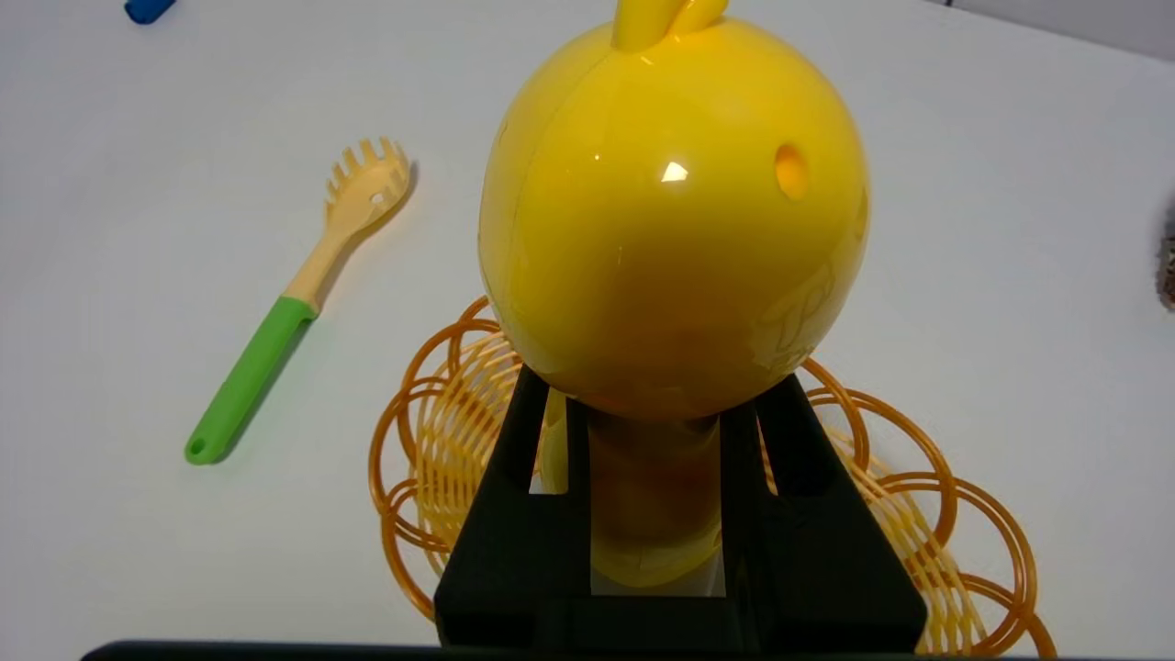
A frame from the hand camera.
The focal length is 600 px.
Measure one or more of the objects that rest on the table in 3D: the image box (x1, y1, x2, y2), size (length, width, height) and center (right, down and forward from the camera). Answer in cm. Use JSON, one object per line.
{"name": "green handled pasta spoon", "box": [185, 138, 411, 465], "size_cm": [17.5, 3.7, 1.5], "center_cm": [-12.6, -2.0, 27.7]}

